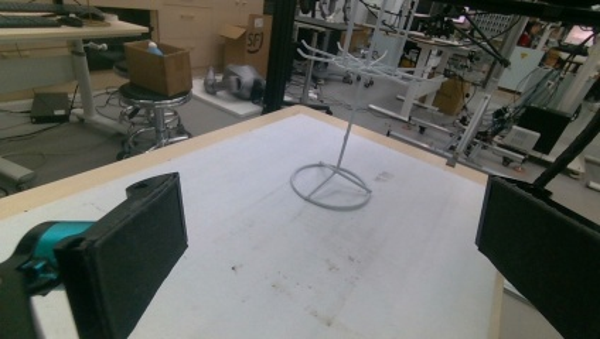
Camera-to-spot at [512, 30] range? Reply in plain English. Approximately 202 cm.
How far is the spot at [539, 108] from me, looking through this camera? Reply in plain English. Somewhere near 253 cm.
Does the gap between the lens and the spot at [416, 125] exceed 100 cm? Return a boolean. true
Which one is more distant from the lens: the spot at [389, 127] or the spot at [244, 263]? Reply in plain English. The spot at [389, 127], it's more distant.
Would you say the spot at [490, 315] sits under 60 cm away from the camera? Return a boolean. true
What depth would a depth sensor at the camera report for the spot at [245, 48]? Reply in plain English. Roughly 291 cm from the viewpoint.
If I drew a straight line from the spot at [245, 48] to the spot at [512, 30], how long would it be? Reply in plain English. 214 cm or so.
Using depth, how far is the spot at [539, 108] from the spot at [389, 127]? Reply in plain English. Looks like 121 cm.
